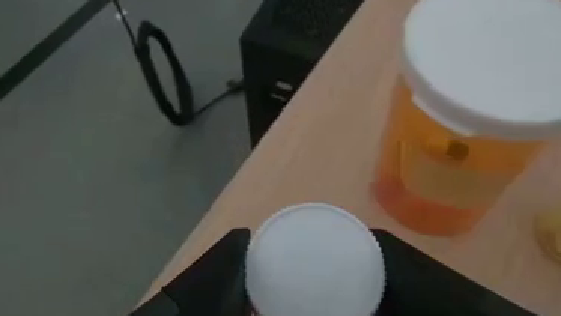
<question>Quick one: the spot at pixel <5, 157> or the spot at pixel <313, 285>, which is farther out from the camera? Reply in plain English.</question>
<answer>The spot at pixel <5, 157> is deeper.</answer>
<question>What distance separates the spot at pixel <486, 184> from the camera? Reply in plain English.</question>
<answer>Close to 130 mm.</answer>
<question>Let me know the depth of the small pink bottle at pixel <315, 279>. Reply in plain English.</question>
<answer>I'd estimate 86 mm.</answer>
